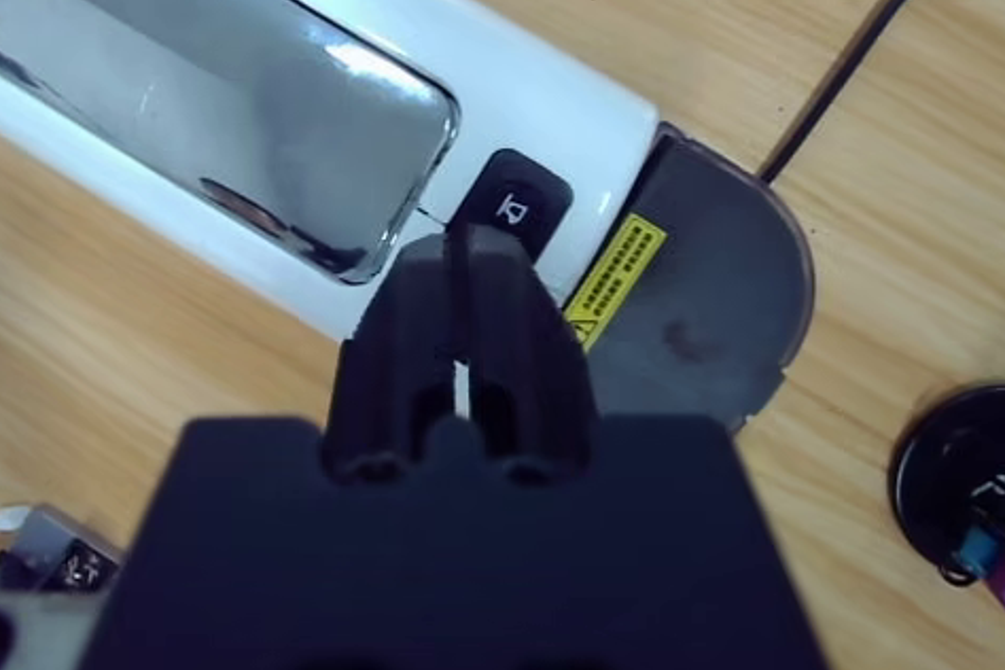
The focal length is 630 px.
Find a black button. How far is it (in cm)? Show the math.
Position in the image: (516, 198)
Opposite edges: (474, 181), (554, 229)
Size in the image = √((554 - 474)² + (229 - 181)²) = 93 px
Physical size ≈ 2.0 cm
Depth = focal length × physical size / size in the image = 630 × 2.0 / 93 = 13.5 cm
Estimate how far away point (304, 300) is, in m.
0.154
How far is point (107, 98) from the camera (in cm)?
14.5
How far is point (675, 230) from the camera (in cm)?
18.3
